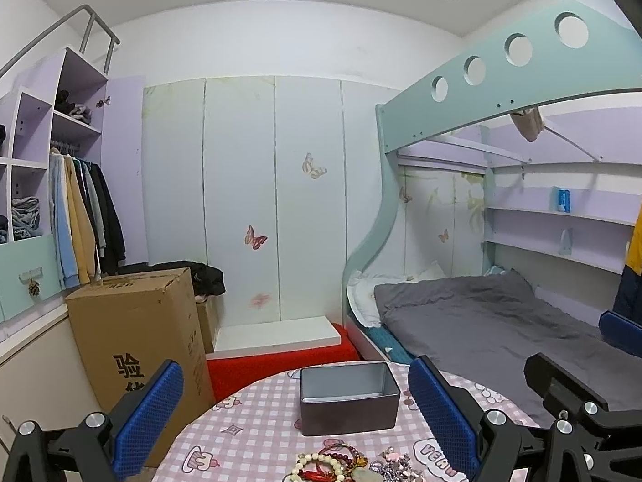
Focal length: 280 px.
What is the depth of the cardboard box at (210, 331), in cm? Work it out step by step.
True size ≈ 23.4 cm
Endpoints: (205, 300), (214, 349)
Size in pixels = √((214 - 205)² + (349 - 300)²) = 50 px
Depth = focal length × true size / size in pixels = 280 × 23.4 / 50 = 131.0 cm
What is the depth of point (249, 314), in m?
1.60
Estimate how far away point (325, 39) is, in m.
1.29
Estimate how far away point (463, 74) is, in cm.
68.4
